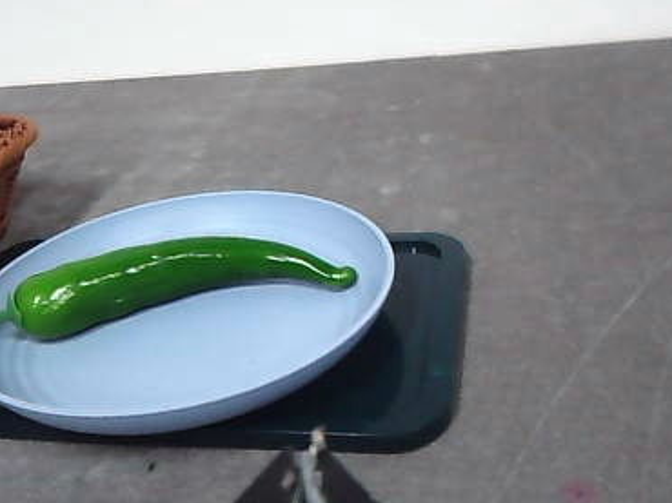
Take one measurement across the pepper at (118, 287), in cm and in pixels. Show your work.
Real size ≈ 14.5 cm
Edges: (5, 307), (311, 254)
Size in the image = √((311 − 5)² + (307 − 254)²) = 311 px
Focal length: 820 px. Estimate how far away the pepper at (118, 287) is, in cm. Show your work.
Depth = focal length × real size ÷ size in the image = 820 × 14.5 ÷ 311 = 38.2 cm
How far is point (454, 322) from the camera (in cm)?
36.2
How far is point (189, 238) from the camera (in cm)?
40.7
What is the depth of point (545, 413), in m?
0.313
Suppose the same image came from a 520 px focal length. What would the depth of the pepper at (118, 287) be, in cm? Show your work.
Depth = focal length × real size ÷ size in the image = 520 × 14.5 ÷ 311 = 24.2 cm
